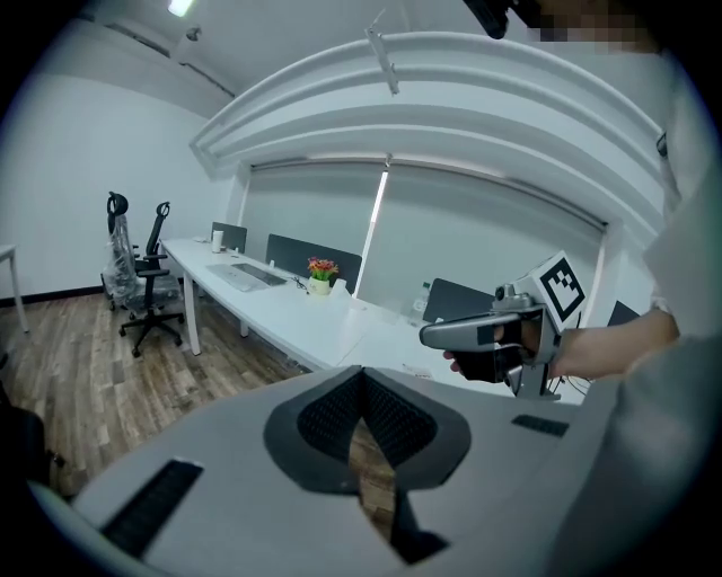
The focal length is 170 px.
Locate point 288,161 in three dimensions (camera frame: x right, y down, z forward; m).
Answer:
(-0.757, -1.294, 1.475)

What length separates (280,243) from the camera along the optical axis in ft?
3.82

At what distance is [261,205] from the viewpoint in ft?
5.53

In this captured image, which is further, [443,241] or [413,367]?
[443,241]

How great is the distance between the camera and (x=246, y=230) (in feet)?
4.35

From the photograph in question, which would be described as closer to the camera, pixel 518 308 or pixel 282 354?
pixel 518 308

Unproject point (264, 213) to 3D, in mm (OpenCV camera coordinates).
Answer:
(-1067, -796, 1667)

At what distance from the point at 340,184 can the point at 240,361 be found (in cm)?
167.0

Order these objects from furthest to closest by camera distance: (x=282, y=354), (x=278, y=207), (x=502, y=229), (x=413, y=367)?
(x=278, y=207), (x=282, y=354), (x=502, y=229), (x=413, y=367)

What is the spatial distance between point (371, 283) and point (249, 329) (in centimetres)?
136.7

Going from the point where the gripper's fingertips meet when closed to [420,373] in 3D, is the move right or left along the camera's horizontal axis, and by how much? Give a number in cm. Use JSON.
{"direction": "right", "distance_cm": 16.4}

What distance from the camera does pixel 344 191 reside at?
128.4 cm

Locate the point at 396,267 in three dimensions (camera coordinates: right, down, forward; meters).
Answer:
(0.254, -0.124, 1.187)

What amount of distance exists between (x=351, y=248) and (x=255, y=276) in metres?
0.72

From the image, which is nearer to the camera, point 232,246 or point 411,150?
point 411,150

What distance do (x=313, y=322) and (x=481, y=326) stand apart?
1.790ft

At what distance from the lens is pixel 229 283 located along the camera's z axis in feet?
2.31

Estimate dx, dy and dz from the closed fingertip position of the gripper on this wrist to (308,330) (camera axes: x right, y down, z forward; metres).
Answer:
(-0.179, 0.097, 0.426)

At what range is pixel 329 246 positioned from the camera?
1.38 m

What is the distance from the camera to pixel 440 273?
1.07 metres

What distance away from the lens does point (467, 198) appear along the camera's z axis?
0.95 metres

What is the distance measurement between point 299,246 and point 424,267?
0.86 meters

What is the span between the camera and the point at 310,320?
2.007ft

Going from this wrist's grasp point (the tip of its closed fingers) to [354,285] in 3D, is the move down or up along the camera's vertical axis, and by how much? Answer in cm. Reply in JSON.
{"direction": "up", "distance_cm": 5.0}

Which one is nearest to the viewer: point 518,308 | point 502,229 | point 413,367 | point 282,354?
point 518,308

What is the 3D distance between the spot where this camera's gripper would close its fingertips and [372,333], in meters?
0.54

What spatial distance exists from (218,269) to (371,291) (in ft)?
3.34
